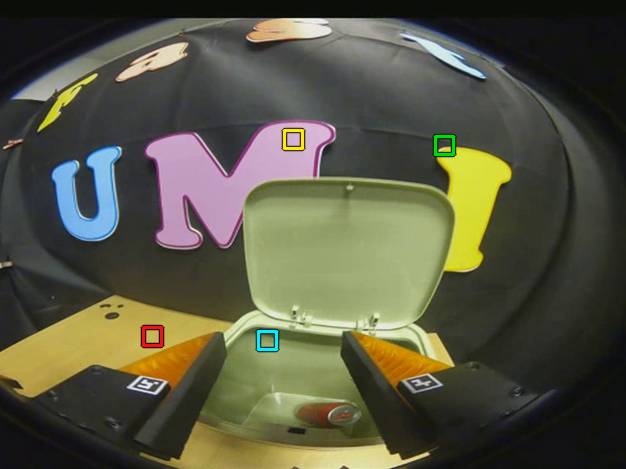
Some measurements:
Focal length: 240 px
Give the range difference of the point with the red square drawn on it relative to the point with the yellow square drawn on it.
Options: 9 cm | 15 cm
15 cm
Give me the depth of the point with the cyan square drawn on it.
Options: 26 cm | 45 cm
26 cm
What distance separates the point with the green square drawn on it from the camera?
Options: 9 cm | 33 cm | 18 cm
33 cm
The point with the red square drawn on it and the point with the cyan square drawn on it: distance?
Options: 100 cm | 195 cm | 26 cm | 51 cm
51 cm
